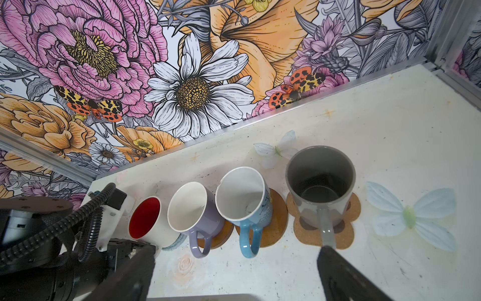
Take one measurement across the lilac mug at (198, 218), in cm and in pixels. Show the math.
Actual size: about 10.9 cm
Edges: (176, 191), (213, 236)
Apparent size = sqrt((213 - 176)^2 + (236 - 191)^2) = 58 px
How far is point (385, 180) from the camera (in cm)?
28.6
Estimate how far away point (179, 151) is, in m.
0.568
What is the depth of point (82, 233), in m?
0.230
